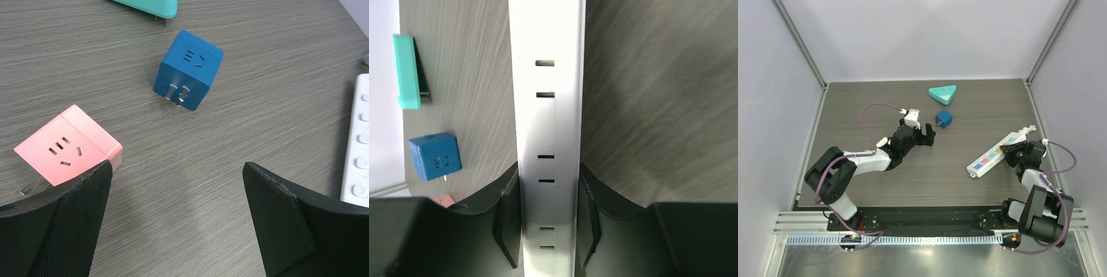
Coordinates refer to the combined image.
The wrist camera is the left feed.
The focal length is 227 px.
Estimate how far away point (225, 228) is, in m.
0.25
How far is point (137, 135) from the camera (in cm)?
26.2
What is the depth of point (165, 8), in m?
0.30
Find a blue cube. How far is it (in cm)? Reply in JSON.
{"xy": [189, 70], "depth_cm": 24.3}
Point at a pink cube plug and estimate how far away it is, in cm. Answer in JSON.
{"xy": [66, 151], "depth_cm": 18.0}
